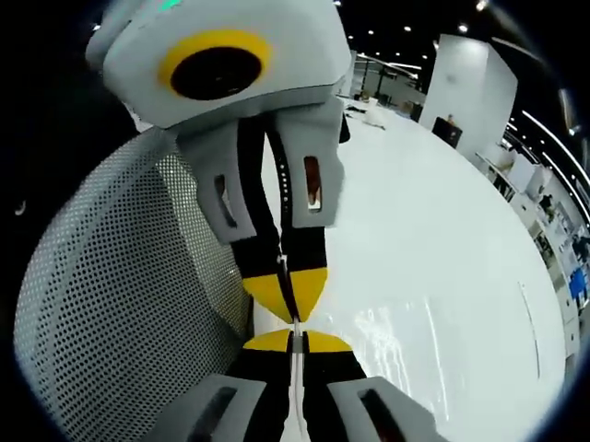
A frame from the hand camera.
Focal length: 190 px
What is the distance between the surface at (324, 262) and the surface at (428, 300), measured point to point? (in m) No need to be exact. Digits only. 0.19
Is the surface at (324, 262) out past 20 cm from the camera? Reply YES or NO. NO
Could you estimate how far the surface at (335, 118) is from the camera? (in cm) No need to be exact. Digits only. 7
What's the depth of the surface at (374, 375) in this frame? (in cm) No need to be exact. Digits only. 14
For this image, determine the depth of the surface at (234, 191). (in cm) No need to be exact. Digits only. 9
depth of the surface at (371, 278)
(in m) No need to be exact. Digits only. 0.21
